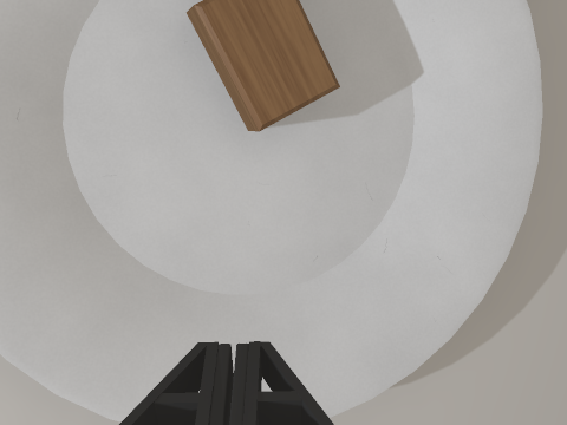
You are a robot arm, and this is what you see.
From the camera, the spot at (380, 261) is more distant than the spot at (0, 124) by 4.1 centimetres.
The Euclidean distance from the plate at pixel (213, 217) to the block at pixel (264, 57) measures 5.4 centimetres.
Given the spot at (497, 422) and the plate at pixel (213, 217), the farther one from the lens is the spot at (497, 422).
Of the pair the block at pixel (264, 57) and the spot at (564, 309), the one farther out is the spot at (564, 309).
